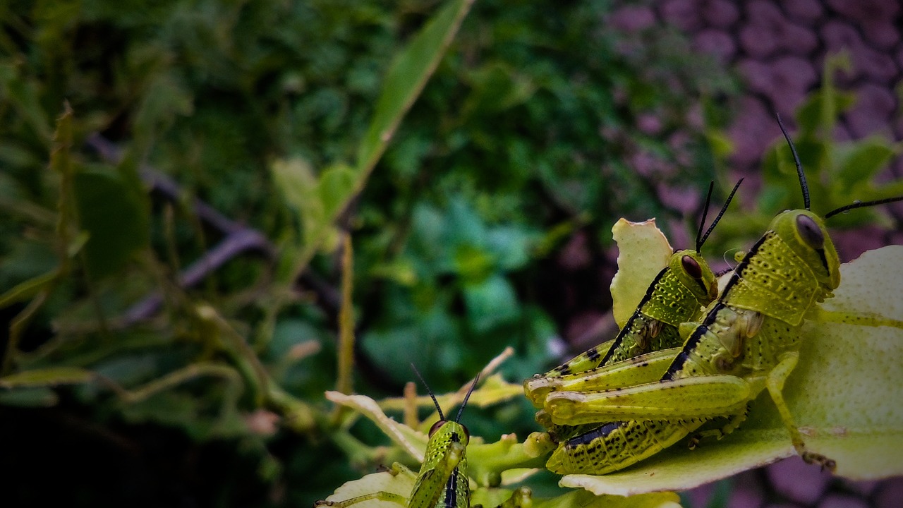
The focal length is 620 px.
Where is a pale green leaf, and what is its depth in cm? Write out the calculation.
Location: (635, 264)
Endpoints: (619, 327), (648, 219)
Apparent size = √((648 − 619)² + (327 − 219)²) = 112 px
Real size ≈ 1.4 cm
Distance = focal length × real size ÷ apparent size = 620 × 1.4 ÷ 112 = 7.8 cm
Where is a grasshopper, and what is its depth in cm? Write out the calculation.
Location: (643, 324)
Endpoints: (538, 420), (742, 180)
Apparent size = √((742 − 538)² + (420 − 180)²) = 315 px
Real size ≈ 3.8 cm
Distance = focal length × real size ÷ apparent size = 620 × 3.8 ÷ 315 = 7.5 cm
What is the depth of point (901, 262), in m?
0.068
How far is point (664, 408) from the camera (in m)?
0.067
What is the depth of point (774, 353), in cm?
7.1
